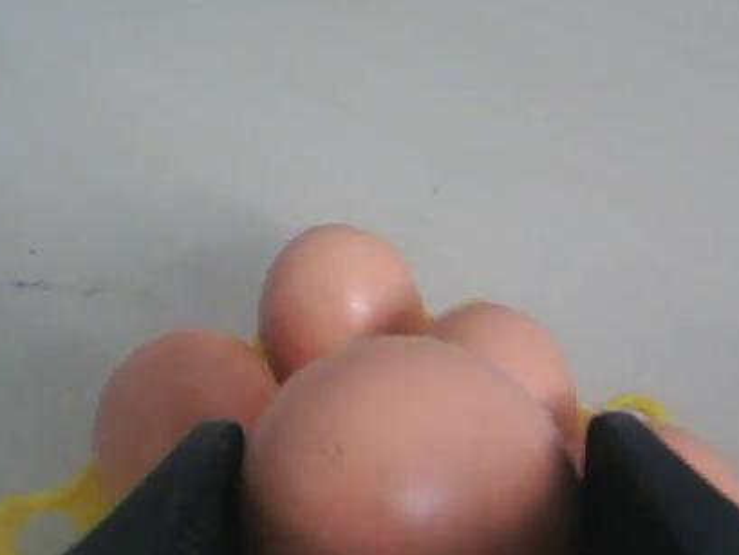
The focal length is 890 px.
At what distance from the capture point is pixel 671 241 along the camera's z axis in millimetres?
298

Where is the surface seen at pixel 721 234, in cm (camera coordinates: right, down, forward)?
(11.9, -1.5, 29.7)

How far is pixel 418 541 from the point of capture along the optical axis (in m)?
0.098

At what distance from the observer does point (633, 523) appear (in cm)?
9.7

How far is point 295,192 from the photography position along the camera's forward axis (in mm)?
346

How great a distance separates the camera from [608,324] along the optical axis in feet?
0.908

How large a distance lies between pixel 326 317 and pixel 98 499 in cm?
6.7

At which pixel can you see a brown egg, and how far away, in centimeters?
(416, 508), 9.9 centimeters

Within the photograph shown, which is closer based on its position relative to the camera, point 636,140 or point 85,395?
point 85,395

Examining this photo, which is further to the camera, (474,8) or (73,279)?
(474,8)

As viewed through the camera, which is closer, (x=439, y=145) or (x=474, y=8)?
(x=439, y=145)

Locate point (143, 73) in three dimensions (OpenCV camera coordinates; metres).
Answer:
(-0.108, -0.098, 0.427)

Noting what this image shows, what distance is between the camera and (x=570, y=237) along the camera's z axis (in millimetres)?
307

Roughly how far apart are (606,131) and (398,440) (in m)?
0.270

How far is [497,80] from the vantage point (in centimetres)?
37.9

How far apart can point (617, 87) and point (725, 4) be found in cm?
8.0

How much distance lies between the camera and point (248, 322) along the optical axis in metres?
0.300
